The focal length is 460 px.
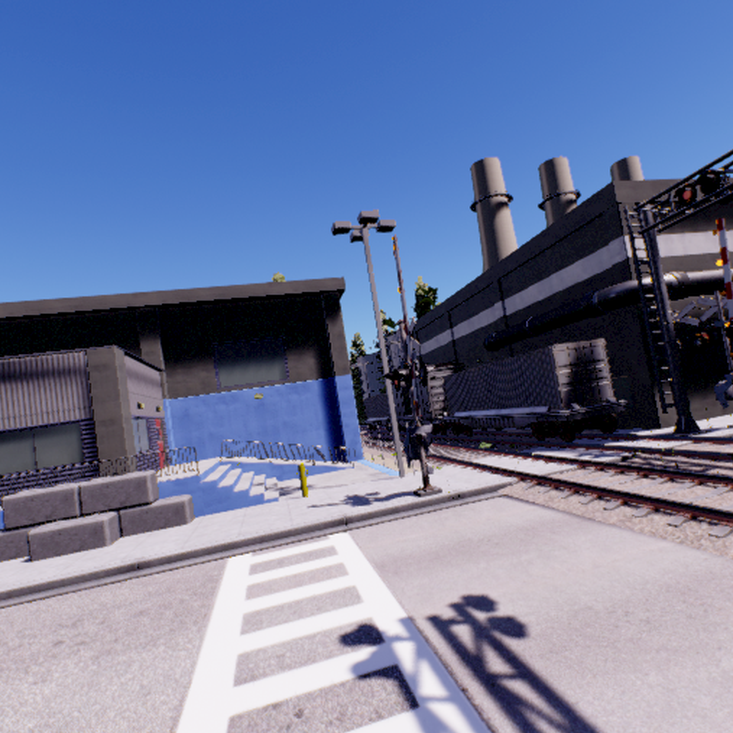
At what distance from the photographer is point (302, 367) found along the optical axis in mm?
27335

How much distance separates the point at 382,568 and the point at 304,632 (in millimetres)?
2357

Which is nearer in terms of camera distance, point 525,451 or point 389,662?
point 389,662

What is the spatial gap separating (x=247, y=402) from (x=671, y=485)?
2123 centimetres

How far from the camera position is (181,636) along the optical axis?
7140mm

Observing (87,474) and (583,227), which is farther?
(583,227)

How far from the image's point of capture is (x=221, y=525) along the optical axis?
45.5 ft

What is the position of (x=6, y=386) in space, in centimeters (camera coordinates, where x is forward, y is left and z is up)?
(1691, 1254, -75)

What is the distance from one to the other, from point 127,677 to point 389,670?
3578mm

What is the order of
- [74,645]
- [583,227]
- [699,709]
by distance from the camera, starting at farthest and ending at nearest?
[583,227] → [74,645] → [699,709]

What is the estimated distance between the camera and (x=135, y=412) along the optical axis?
1962cm

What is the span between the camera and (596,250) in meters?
21.6

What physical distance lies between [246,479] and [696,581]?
1677 centimetres

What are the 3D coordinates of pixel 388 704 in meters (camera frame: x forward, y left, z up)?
(4.60, -0.23, -3.44)

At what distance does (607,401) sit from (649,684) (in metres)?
15.7

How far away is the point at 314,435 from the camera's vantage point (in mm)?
26977

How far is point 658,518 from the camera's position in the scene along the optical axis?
27.2 feet

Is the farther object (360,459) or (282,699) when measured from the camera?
(360,459)

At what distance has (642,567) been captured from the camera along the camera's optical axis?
6.68 m

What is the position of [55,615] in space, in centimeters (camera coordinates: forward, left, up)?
(917, 597, -482)

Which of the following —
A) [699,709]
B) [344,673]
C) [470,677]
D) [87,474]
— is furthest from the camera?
[87,474]

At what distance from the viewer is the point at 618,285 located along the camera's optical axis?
62.8ft

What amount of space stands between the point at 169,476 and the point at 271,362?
10600 millimetres
